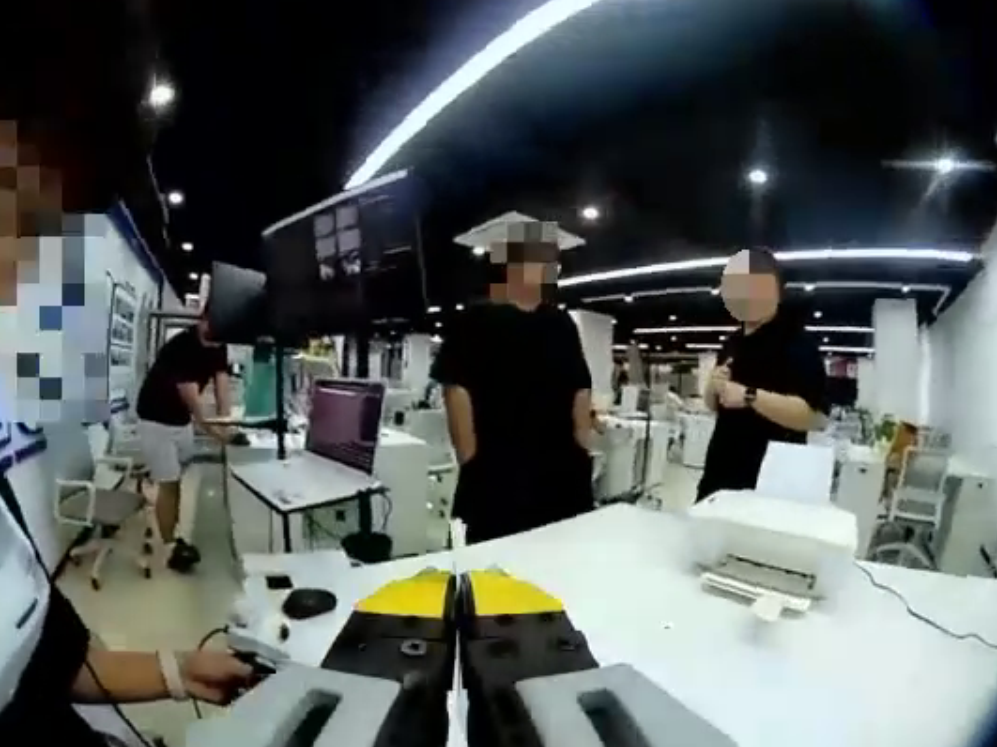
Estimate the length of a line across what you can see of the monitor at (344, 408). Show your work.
Actual span ≈ 21.5 cm
Edge pixels: (337, 461), (349, 379)
Span in pixels = sqrt((349 - 337)^2 + (461 - 379)^2) = 83 px
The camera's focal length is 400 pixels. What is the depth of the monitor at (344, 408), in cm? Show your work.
Distance from the camera = focal length * actual span / span in pixels = 400 * 21.5 / 83 = 103.6 cm
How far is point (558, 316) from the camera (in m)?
1.19
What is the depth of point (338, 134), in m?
2.32
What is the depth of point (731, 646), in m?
0.42
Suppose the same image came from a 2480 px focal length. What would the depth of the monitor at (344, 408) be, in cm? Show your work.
Distance from the camera = focal length * actual span / span in pixels = 2480 * 21.5 / 83 = 642.4 cm
